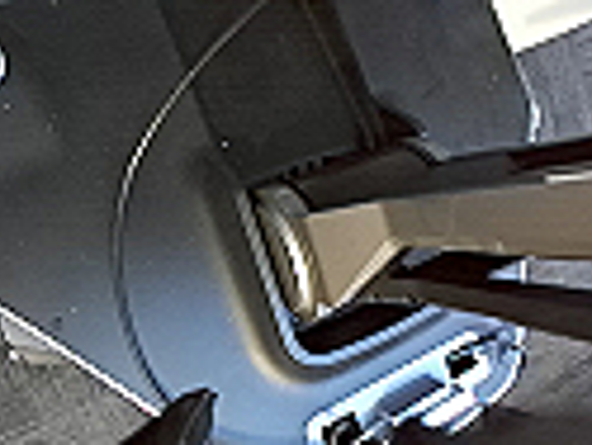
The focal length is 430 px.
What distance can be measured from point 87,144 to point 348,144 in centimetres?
27.5

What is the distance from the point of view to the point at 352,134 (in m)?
0.497

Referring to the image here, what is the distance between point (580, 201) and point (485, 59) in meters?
0.464

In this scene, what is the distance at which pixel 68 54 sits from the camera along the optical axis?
1.217 feet

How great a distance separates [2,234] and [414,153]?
14.18 inches

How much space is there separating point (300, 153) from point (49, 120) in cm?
24.5

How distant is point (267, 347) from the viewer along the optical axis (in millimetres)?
392

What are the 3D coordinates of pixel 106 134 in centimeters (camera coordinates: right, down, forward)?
(-17.1, -7.9, 37.3)

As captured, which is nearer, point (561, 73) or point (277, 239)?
point (277, 239)

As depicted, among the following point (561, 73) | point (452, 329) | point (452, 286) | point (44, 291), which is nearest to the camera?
point (452, 286)

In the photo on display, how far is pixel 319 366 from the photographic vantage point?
0.411m

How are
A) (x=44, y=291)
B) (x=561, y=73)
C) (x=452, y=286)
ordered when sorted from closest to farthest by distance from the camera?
(x=452, y=286) < (x=44, y=291) < (x=561, y=73)

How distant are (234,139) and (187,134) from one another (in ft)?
0.193

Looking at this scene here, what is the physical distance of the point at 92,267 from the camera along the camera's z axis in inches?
13.89

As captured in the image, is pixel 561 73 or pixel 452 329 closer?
pixel 452 329

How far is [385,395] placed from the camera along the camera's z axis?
439 mm

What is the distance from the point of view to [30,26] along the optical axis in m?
0.362

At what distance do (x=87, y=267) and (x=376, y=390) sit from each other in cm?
30.4

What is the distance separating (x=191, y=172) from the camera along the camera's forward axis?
397 millimetres

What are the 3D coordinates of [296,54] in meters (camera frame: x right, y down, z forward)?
(-0.001, -0.194, 0.496)

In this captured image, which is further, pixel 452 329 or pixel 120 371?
pixel 452 329

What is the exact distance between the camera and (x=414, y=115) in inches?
19.78

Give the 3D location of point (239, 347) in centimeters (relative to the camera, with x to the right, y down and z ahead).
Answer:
(-5.3, 11.6, 38.7)
